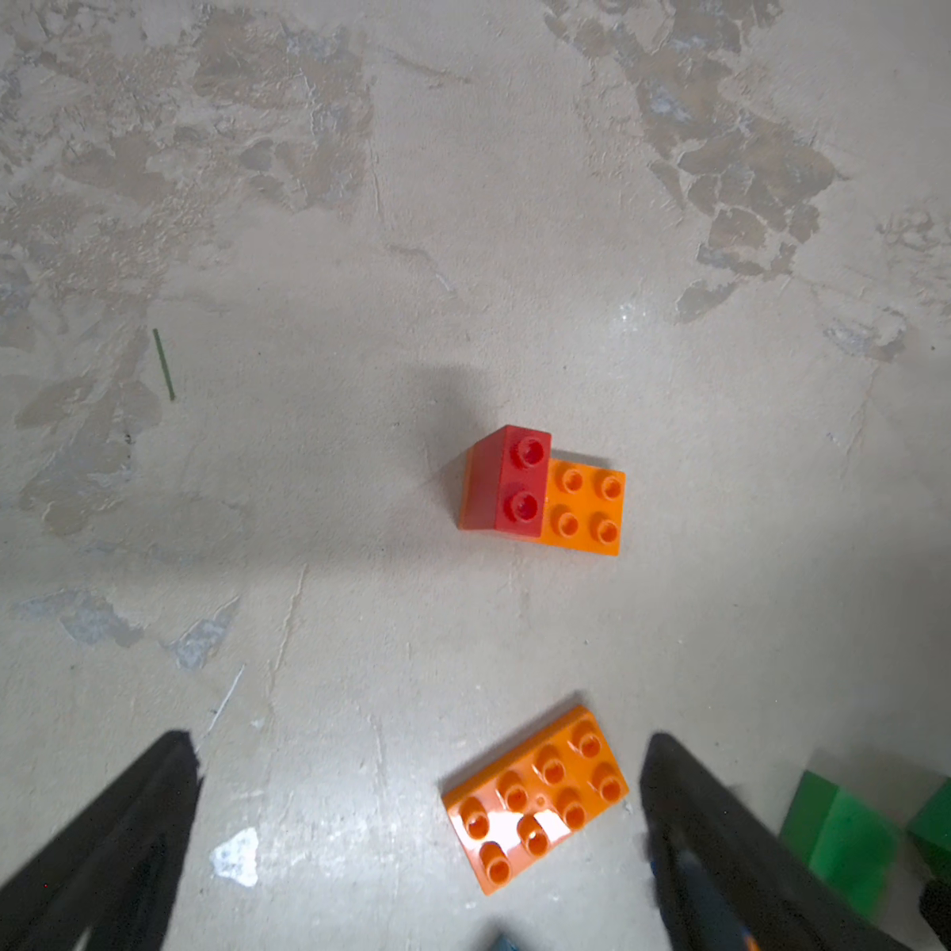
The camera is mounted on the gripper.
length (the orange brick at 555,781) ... 2.4 in
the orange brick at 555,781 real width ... 1.4 in
